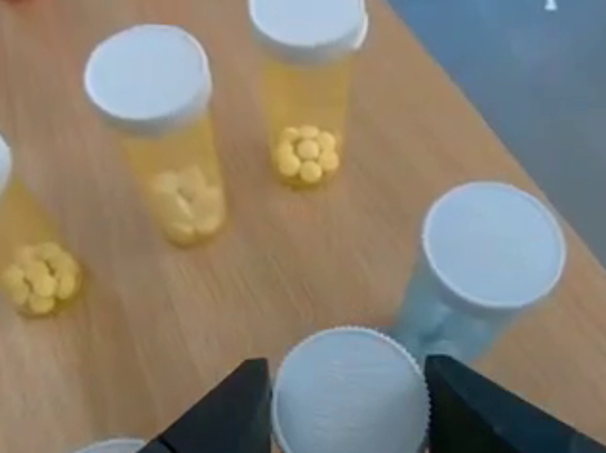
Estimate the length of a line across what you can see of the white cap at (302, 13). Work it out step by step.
Real size ≈ 2.6 cm
Edge pixels: (250, 13), (366, 13)
Apparent size = 366 − 250 = 116 px
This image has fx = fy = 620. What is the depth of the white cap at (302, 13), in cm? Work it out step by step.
Depth = focal length × real size / apparent size = 620 × 2.6 / 116 = 13.9 cm
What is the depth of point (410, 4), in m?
1.58
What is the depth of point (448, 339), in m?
0.14
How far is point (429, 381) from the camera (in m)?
0.10
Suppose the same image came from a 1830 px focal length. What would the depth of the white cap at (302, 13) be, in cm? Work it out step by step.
Depth = focal length × real size / apparent size = 1830 × 2.6 / 116 = 41.0 cm
